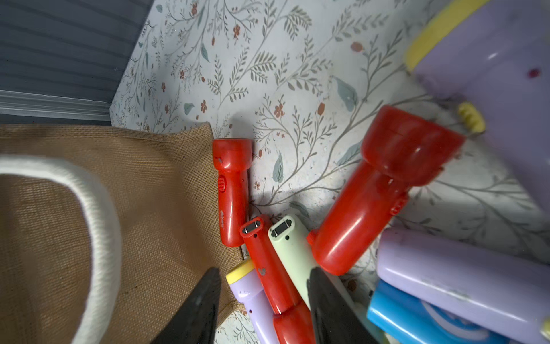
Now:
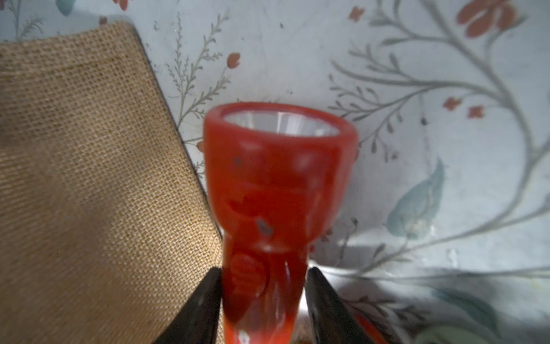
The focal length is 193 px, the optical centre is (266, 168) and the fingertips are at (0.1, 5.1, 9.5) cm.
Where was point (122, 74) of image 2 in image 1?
[204, 139]
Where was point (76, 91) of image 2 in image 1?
[190, 145]
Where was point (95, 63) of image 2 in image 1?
[197, 136]
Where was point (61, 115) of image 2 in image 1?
[185, 153]
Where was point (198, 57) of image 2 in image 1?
[222, 125]
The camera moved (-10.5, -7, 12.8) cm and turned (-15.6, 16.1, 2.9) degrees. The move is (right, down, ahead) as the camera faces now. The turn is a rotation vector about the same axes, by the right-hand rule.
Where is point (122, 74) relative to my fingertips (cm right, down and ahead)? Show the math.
Match in image 1: (204, 139)
Lens distortion: small
Without the rotation = (204, 139) rotated by (15.6, -16.1, -2.9) degrees = (123, 77)
Parallax in y = 77 - 74 = 3 px, too small to triangulate
Depth ≈ 10.0 cm
Right of the camera ≈ -7.5 cm
Down from the camera ≈ -4.5 cm
Offset = (right, down, depth) - fingertips = (-7.5, -4.5, 10.0) - (0.1, 5.1, 9.5) = (-7.6, -9.6, 0.5) cm
Is that point where the fingertips would close? no
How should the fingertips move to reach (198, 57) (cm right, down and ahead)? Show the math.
Match in image 1: (222, 125)
Lens distortion: small
Without the rotation = (222, 125) rotated by (15.6, -16.1, -2.9) degrees = (145, 59)
Parallax in x = 145 - 198 = -53 px
Pixels from centre = 145 - 266 = -121 px
Depth = (focal length * move right - pixels from centre * move ahead) / parallax = (193 * (-10.5) - (-121) * 12.8) / (-53) = (-2026.5 - (-1548.8)) / (-53) = -477.7 / (-53) = 9.0 cm
Right of the camera ≈ -3.2 cm
Down from the camera ≈ -4.9 cm
Offset = (right, down, depth) - fingertips = (-3.2, -4.9, 9.0) - (0.1, 5.1, 9.5) = (-3.3, -10.0, -0.5) cm
Is that point where the fingertips would close? no
